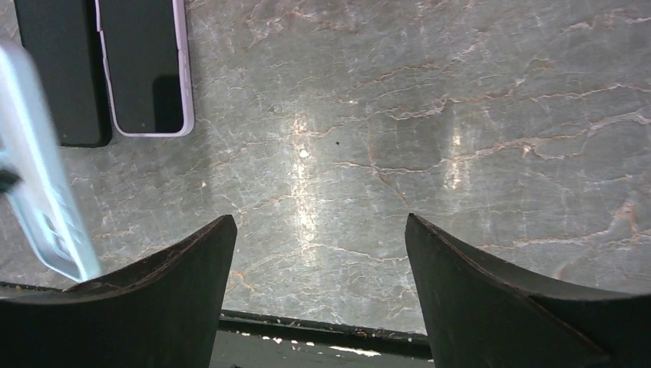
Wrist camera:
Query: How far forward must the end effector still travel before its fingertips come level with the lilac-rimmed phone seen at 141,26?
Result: approximately 184 millimeters
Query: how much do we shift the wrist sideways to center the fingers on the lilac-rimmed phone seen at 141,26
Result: left: 142 millimeters
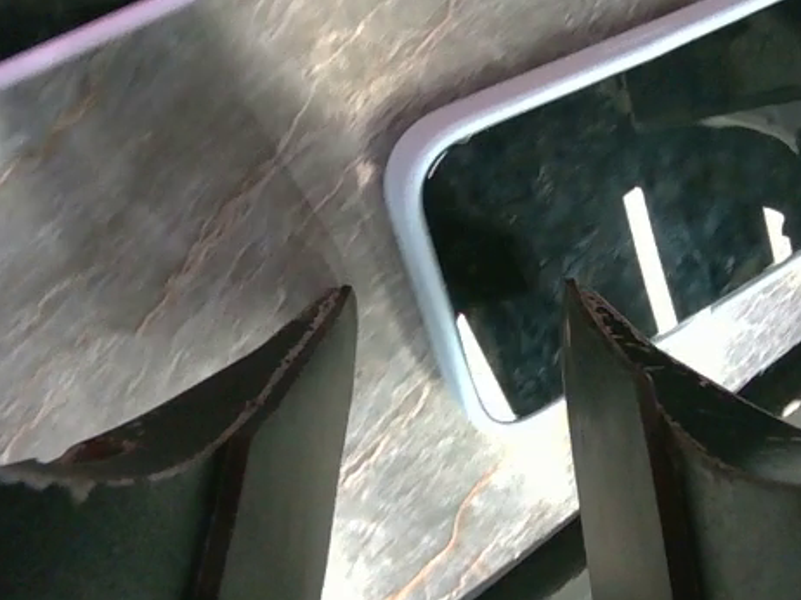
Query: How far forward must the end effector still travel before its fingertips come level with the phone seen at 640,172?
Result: approximately 30 millimeters
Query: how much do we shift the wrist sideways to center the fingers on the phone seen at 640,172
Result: right: 40 millimeters
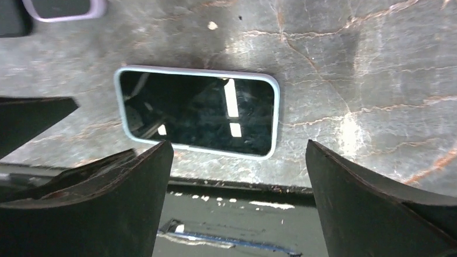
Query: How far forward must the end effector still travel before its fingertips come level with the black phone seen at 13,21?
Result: approximately 142 millimeters
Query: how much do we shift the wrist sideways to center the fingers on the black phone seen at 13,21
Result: left: 214 millimeters
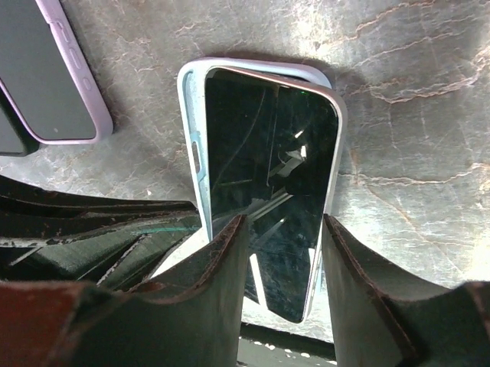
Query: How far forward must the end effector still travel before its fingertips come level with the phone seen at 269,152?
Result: approximately 28 millimeters
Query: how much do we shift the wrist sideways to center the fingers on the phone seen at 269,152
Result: left: 7 millimeters
